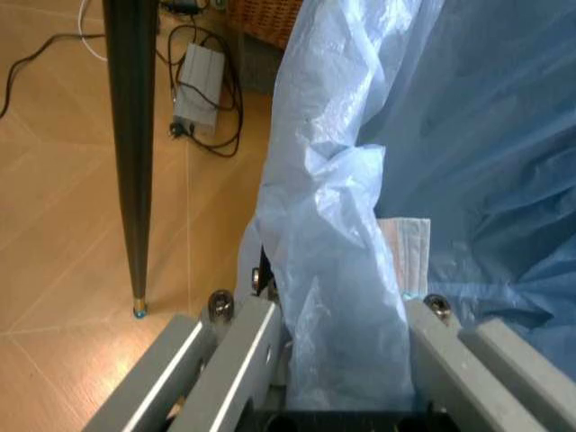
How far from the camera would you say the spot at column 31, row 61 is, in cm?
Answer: approx. 87.5 cm
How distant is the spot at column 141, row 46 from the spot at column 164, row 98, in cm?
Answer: approx. 76.1 cm
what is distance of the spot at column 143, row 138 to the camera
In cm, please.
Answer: approx. 35.9 cm
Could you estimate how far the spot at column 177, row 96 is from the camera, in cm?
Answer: approx. 94.3 cm
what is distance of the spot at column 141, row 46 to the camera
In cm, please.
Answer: approx. 28.4 cm
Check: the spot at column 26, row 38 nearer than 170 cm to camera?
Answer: yes
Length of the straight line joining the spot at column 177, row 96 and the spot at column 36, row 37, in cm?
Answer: approx. 45.1 cm
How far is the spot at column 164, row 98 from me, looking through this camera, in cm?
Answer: approx. 97.4 cm
